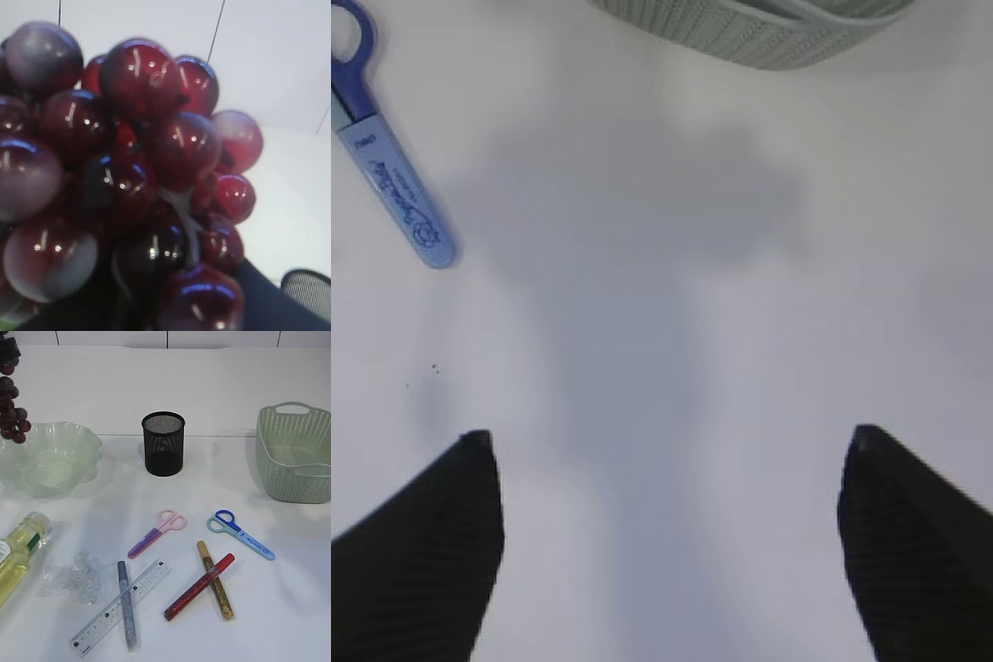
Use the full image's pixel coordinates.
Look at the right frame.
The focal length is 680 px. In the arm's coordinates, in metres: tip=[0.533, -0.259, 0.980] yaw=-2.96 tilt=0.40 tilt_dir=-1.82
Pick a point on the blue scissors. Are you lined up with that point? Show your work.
Blue scissors: at (355, 123)
Where the gripper would land: (588, 334)
Offset right in the picture ≈ -0.095 m
Offset up in the picture ≈ 0.090 m
Picture right, in the arm's axes = (cos(yaw), sin(yaw)) = (cos(-2.96), sin(-2.96)) = (-0.984, -0.181)
Picture up, in the arm's axes = (-sin(yaw), cos(yaw)) = (0.181, -0.984)
Move = offset right * picture right + offset up * picture up = -0.095 * (-0.984, -0.181) + 0.090 * (0.181, -0.984) = (0.110, -0.071) m
Goal = tip + move = (0.533, -0.259) + (0.110, -0.071) = (0.643, -0.330) m
Length of the move = sqrt(0.110^2 + (-0.071)^2) = 0.131 m
Lined up (within 0.02 m)? 0.131 >= 0.02, so no
